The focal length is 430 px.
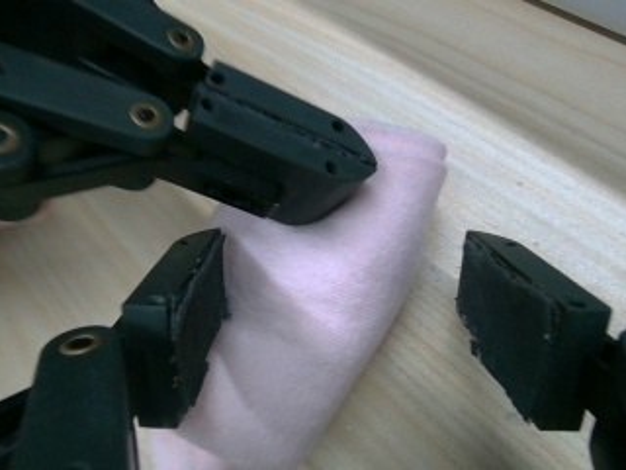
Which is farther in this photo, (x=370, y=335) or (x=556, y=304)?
(x=370, y=335)

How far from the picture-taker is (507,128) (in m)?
0.13

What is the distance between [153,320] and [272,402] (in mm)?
44

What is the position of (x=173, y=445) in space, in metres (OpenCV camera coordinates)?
(-0.032, 0.048, 0.096)

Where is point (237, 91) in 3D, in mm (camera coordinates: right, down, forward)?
(-15, -28, 82)

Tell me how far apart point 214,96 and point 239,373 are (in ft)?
0.18

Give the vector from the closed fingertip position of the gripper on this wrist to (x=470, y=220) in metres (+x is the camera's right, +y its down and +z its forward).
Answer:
(0.037, -0.011, 0.007)

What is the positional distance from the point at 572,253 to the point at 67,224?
0.525ft

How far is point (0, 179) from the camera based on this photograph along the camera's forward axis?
0.06m

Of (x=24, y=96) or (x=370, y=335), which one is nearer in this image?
(x=24, y=96)

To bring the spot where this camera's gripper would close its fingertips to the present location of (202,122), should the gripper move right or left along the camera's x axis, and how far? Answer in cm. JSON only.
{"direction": "left", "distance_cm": 2.6}

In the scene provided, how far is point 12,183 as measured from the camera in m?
0.06

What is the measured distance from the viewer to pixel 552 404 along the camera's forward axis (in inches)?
2.50

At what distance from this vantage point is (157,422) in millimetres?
64

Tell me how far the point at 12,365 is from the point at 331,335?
110 mm

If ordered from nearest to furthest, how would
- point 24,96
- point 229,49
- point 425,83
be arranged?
point 24,96 < point 425,83 < point 229,49

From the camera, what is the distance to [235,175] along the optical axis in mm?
85

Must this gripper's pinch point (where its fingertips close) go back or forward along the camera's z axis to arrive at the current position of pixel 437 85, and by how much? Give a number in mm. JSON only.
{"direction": "forward", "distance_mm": 25}

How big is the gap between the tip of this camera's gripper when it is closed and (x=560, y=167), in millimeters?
68

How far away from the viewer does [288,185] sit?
8.7 centimetres

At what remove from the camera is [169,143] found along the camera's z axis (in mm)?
78

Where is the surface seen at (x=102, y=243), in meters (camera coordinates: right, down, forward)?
(-0.072, 0.003, 0.143)

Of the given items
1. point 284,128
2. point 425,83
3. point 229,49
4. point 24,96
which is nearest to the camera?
point 24,96

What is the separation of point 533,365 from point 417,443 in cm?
4.9

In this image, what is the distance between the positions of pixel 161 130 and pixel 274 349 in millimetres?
49

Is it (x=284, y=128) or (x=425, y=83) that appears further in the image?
(x=425, y=83)

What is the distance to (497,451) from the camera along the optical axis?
0.326 ft
